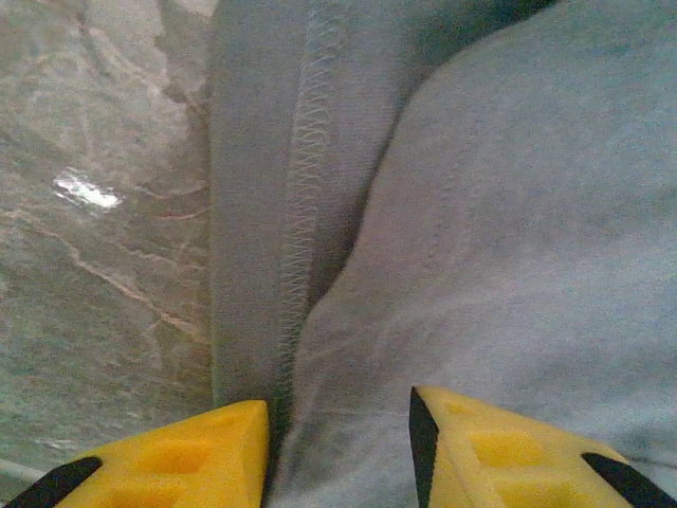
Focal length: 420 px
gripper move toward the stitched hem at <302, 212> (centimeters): left 1 / up 4 / forward 1
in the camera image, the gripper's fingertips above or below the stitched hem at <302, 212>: below
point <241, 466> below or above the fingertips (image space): below
